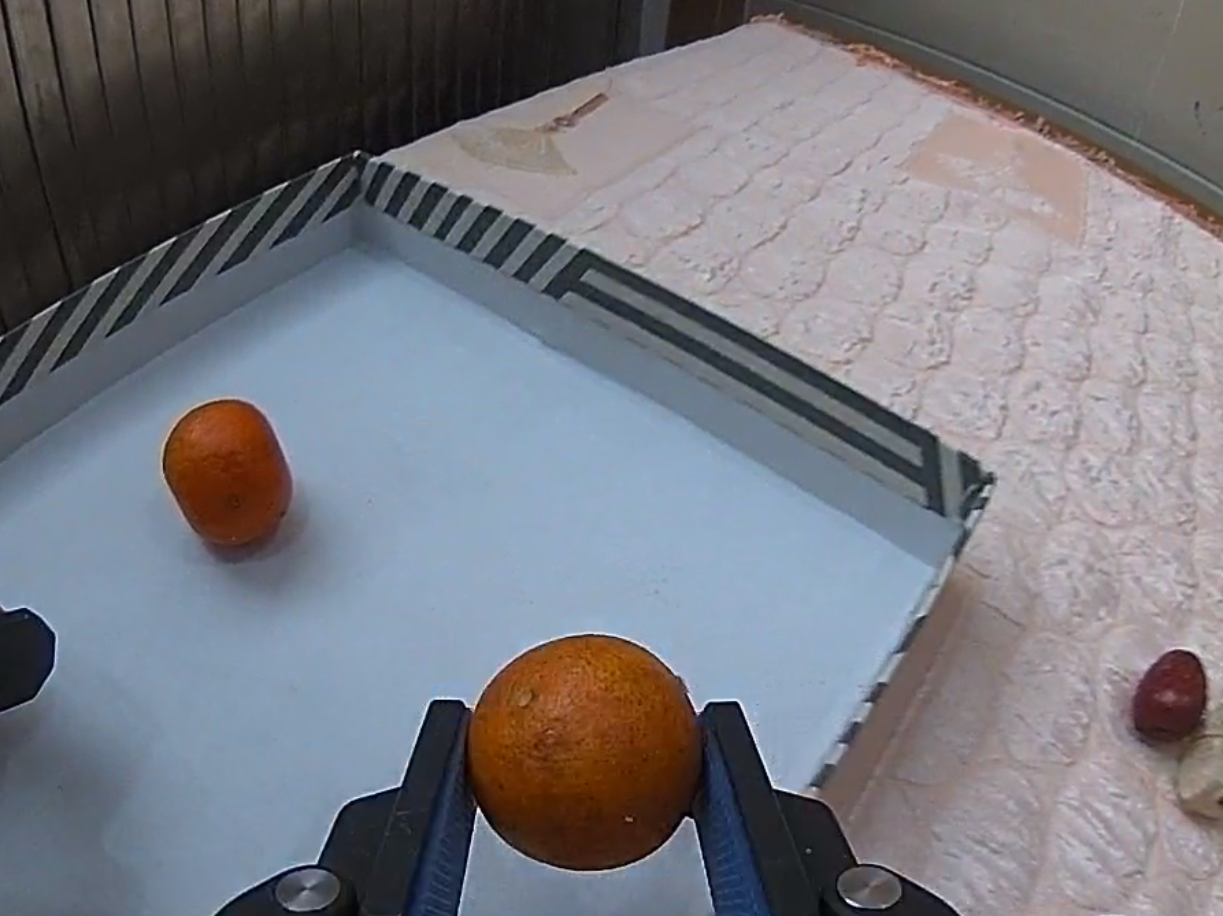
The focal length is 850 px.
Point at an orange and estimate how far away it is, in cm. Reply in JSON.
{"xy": [580, 731], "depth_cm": 10.2}
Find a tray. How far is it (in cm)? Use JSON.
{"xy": [527, 448], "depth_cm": 22.3}
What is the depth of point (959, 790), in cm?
16.7
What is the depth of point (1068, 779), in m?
0.169
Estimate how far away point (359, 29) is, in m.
0.442
